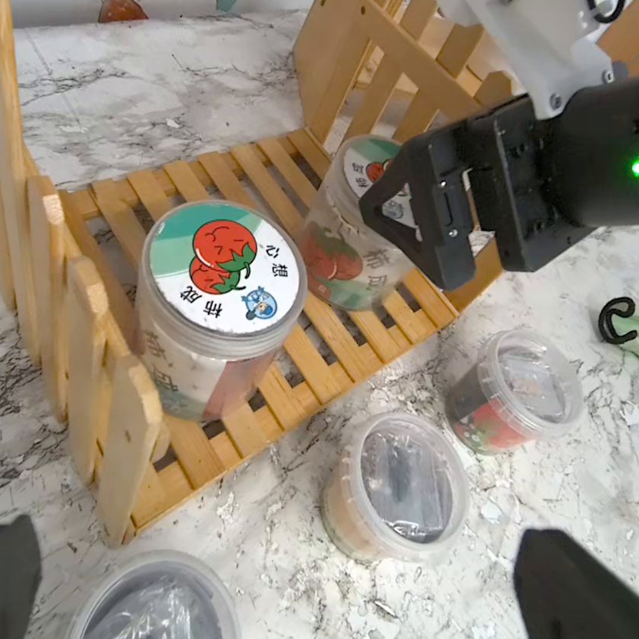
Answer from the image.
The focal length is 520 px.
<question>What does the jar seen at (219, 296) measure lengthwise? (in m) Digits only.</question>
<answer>0.113</answer>
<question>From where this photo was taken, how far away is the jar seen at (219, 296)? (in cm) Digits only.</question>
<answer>24.0</answer>
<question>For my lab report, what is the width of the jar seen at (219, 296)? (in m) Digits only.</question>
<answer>0.075</answer>
